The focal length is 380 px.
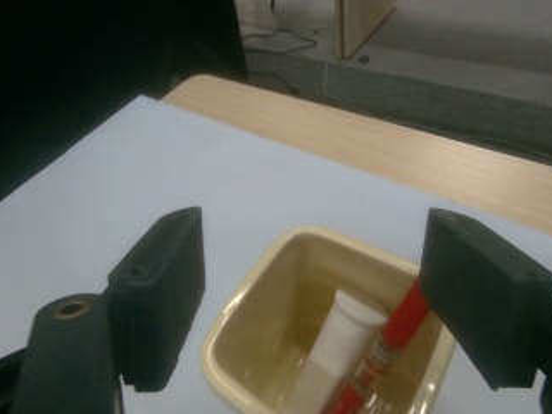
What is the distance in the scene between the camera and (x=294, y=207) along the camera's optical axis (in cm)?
33.4

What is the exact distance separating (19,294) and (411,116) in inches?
56.42

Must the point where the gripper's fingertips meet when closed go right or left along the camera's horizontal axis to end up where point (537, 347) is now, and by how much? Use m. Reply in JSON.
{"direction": "right", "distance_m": 0.038}

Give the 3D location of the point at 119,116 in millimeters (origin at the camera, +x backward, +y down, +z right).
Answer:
(-473, -114, -197)

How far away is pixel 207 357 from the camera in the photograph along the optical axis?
0.144 meters

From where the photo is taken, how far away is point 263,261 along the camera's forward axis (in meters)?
0.169

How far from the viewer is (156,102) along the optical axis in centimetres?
48.1

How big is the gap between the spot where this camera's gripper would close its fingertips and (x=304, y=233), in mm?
64

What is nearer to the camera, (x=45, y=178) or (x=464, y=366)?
(x=464, y=366)

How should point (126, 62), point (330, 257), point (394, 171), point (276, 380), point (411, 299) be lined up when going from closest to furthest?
point (411, 299), point (330, 257), point (276, 380), point (394, 171), point (126, 62)

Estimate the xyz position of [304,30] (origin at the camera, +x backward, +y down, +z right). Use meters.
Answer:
(-1.988, -0.941, 0.152)

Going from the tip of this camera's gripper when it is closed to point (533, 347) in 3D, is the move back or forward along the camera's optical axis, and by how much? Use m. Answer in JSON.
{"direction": "back", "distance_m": 0.045}

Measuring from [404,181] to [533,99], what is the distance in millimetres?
1389

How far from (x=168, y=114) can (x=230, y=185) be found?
159 millimetres

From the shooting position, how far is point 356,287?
0.185 meters

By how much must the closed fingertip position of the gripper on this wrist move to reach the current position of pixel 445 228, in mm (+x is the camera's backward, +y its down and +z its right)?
(23, -1, 31)

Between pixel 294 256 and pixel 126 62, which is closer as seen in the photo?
pixel 294 256

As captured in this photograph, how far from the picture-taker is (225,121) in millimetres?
464

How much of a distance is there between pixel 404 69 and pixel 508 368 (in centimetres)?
175.5

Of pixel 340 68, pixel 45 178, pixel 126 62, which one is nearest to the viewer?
pixel 45 178

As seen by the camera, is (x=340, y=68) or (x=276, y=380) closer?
(x=276, y=380)

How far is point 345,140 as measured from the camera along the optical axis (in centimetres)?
41.1

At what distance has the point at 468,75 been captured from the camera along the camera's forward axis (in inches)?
60.73

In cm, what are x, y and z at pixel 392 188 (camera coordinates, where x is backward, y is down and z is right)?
(-33.0, -1.6, 10.3)

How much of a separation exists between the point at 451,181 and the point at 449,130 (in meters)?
1.155

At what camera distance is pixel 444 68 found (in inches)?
62.81
